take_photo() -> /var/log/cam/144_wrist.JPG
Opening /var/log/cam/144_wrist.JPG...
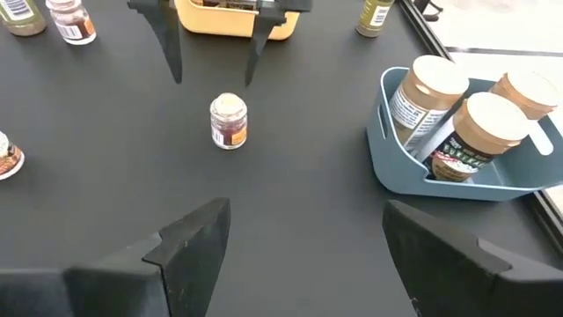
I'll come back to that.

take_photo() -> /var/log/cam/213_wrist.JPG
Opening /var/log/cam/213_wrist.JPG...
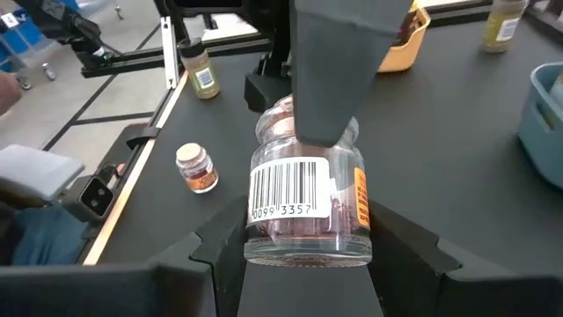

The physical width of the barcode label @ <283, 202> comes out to 0.7 inches.
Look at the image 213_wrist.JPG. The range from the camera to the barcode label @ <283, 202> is 3.2 inches.
